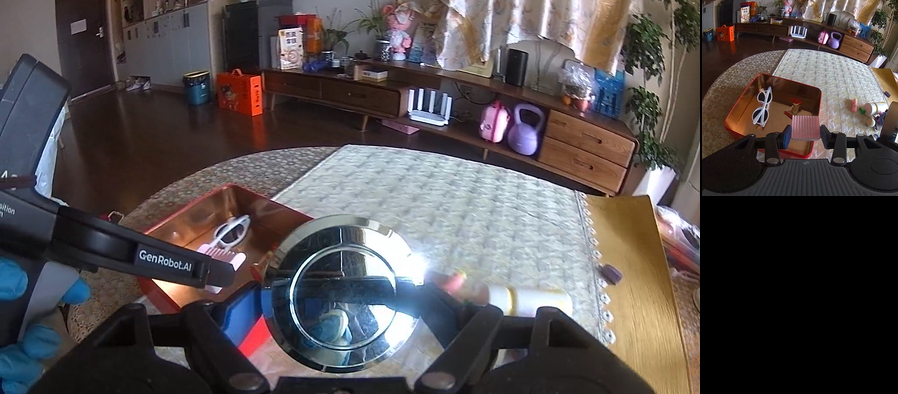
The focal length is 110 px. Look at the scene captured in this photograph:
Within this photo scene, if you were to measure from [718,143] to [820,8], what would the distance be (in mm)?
1890

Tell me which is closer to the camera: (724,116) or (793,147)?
(793,147)

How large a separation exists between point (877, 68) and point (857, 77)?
0.29 m

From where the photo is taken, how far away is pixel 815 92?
30.1 cm

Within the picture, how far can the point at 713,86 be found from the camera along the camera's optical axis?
32.2 cm

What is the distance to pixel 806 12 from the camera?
1412mm

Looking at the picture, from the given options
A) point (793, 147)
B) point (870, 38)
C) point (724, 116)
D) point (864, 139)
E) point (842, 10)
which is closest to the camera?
point (864, 139)

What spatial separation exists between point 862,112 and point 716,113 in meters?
0.46

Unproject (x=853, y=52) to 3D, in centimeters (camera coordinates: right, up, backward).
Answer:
(80.2, 69.7, -146.6)

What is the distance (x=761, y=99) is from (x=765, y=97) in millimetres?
26

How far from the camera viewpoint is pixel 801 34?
5.422 ft

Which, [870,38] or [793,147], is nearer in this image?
[793,147]

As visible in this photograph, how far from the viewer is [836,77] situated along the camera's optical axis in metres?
0.46

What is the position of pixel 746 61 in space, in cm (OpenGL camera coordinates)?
(-23.8, 16.2, -44.6)

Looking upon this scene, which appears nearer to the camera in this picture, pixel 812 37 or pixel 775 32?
pixel 775 32

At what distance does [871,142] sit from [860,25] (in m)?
2.00

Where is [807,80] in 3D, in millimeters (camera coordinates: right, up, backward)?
(27, 63, -405)

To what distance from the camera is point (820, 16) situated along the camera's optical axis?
4.595 ft

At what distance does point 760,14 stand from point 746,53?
0.94m

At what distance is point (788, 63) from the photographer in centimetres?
46.6

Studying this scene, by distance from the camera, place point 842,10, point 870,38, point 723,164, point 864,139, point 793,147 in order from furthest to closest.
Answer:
point 870,38 → point 842,10 → point 793,147 → point 864,139 → point 723,164

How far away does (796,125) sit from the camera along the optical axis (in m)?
0.15

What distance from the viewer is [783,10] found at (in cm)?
139.3
